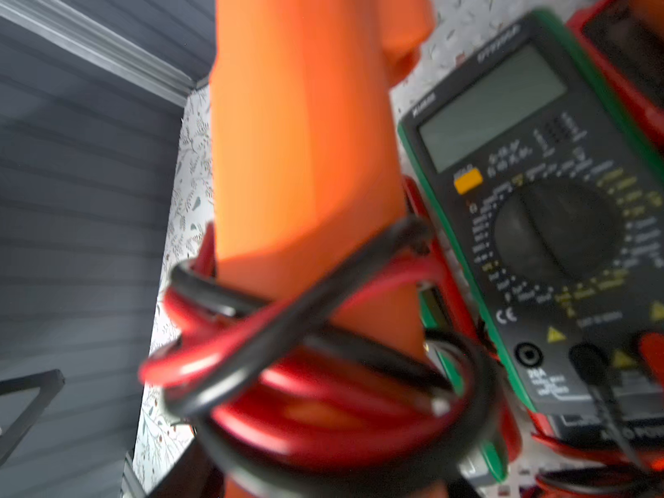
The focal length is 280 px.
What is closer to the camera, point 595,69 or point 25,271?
point 595,69

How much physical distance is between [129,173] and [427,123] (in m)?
0.610

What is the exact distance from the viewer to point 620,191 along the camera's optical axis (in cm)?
11.8

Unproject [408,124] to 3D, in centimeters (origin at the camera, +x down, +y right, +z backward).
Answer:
(-7.3, 4.7, -17.6)

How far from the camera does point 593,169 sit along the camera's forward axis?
12.3cm

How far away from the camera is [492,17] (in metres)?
0.218

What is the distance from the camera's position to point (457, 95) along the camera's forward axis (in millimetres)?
164

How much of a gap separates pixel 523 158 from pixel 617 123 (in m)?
0.033

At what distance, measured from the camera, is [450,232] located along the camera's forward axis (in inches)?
6.19

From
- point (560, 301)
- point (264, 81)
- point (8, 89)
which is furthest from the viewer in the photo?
point (8, 89)

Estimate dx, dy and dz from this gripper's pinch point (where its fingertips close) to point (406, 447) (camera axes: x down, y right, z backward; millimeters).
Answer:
(-18, 17, 47)

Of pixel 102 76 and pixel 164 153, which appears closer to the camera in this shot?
pixel 102 76

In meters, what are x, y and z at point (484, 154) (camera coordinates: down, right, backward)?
(-0.046, 0.079, -0.150)

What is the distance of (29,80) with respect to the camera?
16.81 inches

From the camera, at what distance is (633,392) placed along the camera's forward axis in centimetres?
11.3

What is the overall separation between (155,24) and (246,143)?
582 millimetres

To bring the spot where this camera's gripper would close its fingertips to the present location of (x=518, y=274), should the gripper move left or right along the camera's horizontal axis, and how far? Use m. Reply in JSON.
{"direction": "right", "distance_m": 0.092}

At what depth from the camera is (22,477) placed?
1.478 ft

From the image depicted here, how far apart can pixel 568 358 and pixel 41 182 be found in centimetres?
68.7

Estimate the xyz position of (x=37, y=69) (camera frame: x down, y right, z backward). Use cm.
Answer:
(-27.9, -48.9, -43.4)

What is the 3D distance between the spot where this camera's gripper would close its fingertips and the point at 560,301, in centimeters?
11.2

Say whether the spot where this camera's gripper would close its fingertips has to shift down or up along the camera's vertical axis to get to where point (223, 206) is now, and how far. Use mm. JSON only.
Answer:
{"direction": "up", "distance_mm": 59}

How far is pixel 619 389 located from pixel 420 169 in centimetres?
12.5

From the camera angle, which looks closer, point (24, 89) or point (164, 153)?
point (24, 89)

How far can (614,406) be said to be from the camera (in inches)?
4.54

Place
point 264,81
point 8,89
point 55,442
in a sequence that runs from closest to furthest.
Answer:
1. point 264,81
2. point 8,89
3. point 55,442

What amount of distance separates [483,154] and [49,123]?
65.4 centimetres
